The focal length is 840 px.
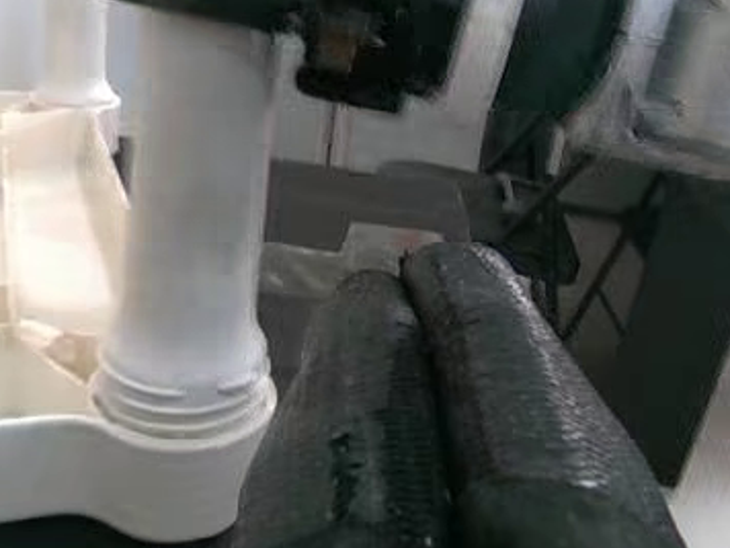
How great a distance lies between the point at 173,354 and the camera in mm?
237

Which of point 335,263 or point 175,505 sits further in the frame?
point 335,263

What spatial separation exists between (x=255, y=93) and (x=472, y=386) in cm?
14.1

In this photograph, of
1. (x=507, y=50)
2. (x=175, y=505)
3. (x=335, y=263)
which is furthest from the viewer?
(x=335, y=263)

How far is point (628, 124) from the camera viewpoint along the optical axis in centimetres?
19.6

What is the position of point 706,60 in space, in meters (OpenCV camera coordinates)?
(0.078, -0.048, 0.186)

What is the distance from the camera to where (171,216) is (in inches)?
8.47

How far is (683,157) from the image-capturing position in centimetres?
20.0

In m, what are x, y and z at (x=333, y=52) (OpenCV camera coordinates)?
(-0.008, -0.055, 0.205)

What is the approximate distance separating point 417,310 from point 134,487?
188 mm

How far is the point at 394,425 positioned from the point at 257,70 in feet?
0.463

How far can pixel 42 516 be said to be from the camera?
0.250 m

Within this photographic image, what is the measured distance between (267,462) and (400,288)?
0.026 meters

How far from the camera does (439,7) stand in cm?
18.4

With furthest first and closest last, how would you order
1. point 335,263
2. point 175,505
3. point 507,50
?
1. point 335,263
2. point 175,505
3. point 507,50

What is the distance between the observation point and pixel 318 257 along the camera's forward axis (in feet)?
1.627

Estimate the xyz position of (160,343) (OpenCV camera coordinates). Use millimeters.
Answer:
(-57, 19, 236)

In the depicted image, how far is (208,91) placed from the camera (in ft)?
0.619

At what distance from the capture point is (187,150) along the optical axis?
0.200m

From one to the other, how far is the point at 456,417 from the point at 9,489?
0.211 meters

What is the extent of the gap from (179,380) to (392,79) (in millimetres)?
104

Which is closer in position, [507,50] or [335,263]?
[507,50]
